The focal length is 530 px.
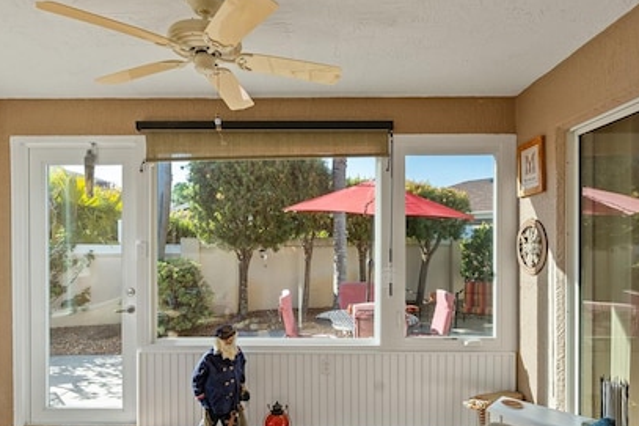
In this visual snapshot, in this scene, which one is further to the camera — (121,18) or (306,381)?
(306,381)

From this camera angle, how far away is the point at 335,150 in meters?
3.67

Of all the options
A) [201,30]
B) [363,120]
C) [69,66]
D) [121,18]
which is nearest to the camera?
[201,30]

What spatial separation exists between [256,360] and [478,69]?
7.82 feet

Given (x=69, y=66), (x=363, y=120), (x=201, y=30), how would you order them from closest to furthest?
1. (x=201, y=30)
2. (x=69, y=66)
3. (x=363, y=120)

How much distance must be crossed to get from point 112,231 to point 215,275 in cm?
80

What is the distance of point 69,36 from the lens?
2728 millimetres

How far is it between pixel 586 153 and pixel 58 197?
3510 millimetres

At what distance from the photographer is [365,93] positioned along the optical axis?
367cm

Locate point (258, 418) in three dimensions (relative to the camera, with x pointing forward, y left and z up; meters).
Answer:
(3.66, 0.43, -1.45)

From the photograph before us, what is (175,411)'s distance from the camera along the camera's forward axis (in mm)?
3658

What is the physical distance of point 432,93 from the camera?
12.0 ft

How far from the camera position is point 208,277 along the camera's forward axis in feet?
12.6

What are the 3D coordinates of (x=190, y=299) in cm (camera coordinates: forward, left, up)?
(384, 93, -63)

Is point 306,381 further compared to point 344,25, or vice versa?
point 306,381

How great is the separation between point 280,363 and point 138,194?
1.55 m

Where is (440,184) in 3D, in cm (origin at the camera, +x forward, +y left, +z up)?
(377, -86, 19)

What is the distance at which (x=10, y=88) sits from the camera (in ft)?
11.8

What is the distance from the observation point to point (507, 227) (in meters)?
3.72

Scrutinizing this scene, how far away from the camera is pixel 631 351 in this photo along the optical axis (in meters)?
2.56

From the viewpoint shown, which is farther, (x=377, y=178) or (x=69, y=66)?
(x=377, y=178)

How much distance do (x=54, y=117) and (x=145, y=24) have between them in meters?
1.65

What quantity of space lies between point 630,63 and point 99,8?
7.80 feet
